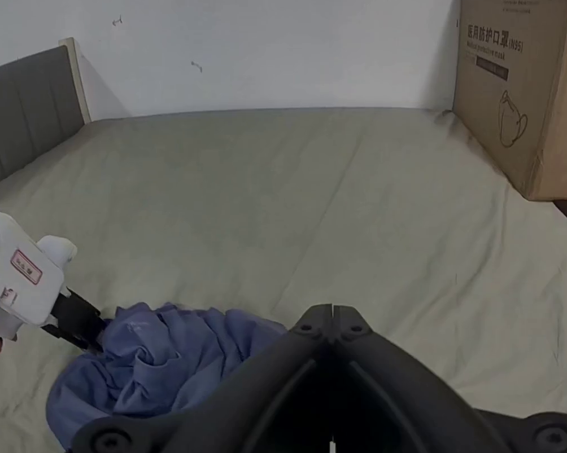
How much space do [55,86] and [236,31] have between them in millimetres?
758

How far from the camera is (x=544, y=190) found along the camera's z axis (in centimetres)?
48.2

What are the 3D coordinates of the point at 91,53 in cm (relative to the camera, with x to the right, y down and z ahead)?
(-82.4, -66.4, 106.1)

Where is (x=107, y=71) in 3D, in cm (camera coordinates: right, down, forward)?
(-74.5, -59.2, 110.0)

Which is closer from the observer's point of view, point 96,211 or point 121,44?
point 96,211

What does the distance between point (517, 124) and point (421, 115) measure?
0.421m

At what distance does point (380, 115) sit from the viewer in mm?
926

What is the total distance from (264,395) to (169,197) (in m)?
0.602

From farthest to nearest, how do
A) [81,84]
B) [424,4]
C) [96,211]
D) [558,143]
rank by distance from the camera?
[81,84], [424,4], [96,211], [558,143]

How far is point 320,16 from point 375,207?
723 mm

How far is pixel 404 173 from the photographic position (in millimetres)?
621

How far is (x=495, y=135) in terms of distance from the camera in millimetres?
638

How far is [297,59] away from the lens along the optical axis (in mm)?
974

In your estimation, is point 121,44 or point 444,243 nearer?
point 444,243

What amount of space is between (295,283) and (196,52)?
3.162ft

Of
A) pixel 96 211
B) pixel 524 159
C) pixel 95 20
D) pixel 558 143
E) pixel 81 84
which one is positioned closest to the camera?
pixel 558 143

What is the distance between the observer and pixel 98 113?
1.218 meters

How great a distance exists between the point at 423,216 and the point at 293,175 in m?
0.278

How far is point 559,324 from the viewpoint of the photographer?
0.954ft

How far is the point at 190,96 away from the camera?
111.4 cm

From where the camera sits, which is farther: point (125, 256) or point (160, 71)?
point (160, 71)

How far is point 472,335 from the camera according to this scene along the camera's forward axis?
0.314 metres

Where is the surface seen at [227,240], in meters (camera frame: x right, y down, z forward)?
(-0.087, 0.023, 0.501)
